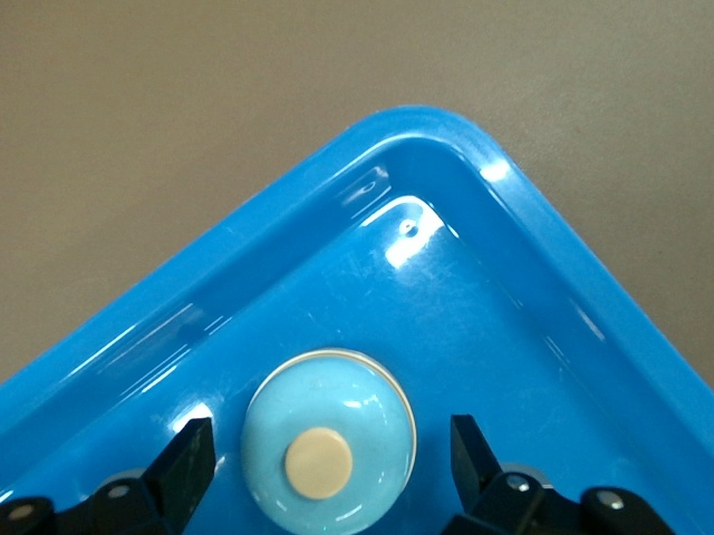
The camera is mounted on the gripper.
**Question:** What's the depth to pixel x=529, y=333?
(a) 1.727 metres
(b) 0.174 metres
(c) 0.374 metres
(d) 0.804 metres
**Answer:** b

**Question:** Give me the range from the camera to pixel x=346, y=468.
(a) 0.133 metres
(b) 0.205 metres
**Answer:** a

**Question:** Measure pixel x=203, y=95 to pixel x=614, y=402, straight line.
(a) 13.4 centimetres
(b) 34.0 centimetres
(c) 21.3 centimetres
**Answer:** c

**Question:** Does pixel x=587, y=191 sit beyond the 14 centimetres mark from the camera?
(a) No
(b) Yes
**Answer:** b

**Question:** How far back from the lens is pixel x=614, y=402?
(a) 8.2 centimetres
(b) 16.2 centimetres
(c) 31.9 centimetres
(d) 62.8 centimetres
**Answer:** b

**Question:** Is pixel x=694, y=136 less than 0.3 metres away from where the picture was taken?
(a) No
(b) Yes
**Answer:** b

